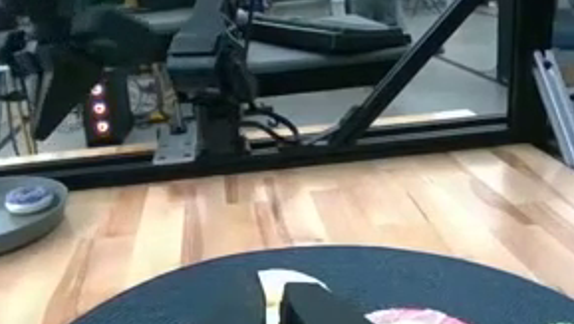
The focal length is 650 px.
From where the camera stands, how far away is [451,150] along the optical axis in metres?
0.793

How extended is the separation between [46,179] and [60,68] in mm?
211

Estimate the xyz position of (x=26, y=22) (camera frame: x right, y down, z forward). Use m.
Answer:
(-0.216, -0.116, 0.518)

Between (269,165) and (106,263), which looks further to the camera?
(269,165)

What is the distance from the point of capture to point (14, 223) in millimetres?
634

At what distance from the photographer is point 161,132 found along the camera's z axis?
32.59 inches

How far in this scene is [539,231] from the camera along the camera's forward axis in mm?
579

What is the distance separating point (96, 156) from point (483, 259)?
48.9 cm

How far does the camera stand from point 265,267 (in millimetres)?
542

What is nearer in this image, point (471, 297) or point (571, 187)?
point (471, 297)

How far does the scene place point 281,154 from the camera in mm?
787

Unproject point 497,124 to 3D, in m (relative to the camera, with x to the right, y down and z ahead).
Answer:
(0.259, -0.046, 0.834)

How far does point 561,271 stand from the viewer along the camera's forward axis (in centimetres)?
51.4

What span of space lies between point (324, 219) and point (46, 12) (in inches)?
12.33

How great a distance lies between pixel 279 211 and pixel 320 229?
2.42 inches

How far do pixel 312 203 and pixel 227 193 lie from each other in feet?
0.322

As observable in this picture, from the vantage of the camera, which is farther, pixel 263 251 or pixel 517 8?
pixel 517 8

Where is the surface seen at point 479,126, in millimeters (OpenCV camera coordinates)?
(237, -44, 835)

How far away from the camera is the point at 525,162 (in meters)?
0.735

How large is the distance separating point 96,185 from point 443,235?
40.6 cm

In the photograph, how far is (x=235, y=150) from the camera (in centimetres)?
78.8
